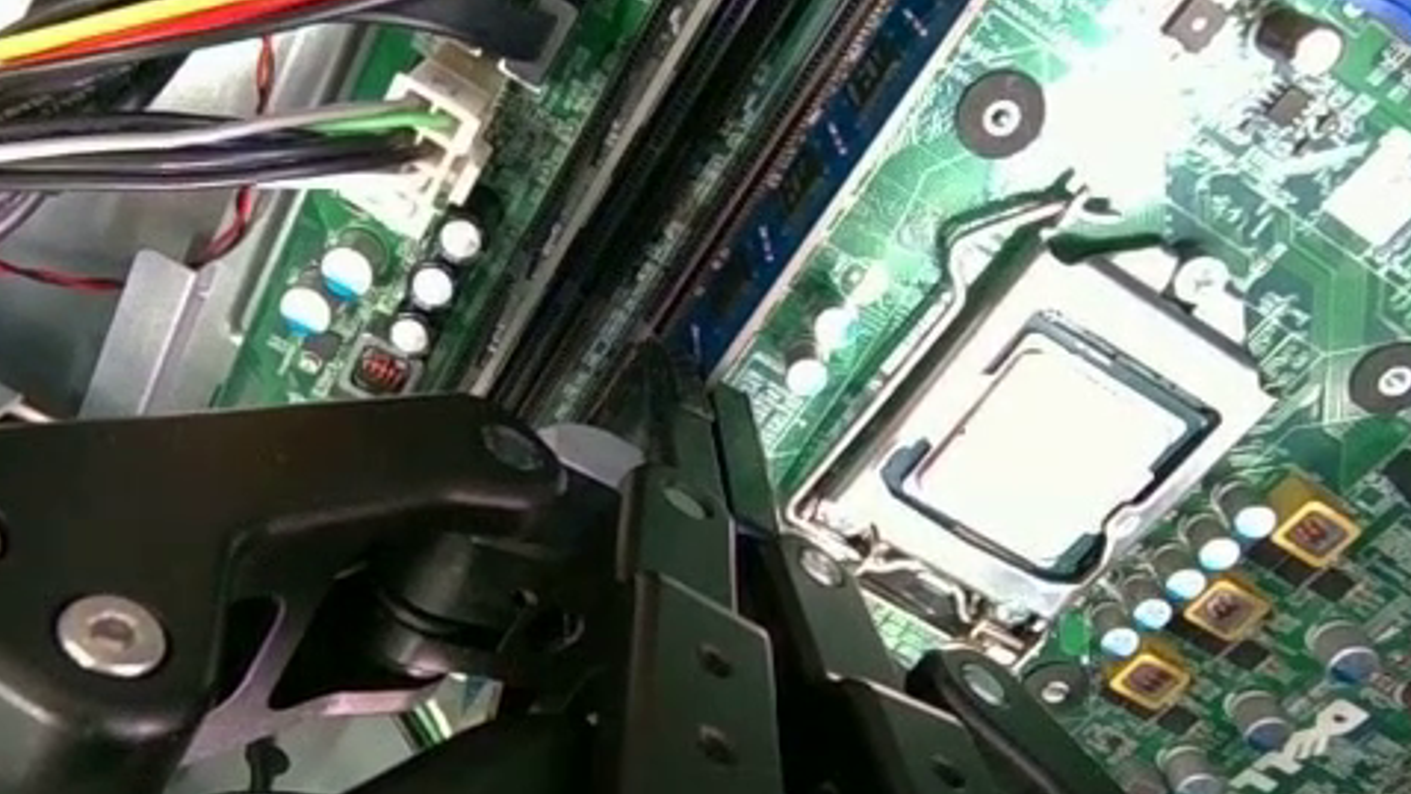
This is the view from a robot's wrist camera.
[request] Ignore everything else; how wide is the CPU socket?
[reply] 0.067 m
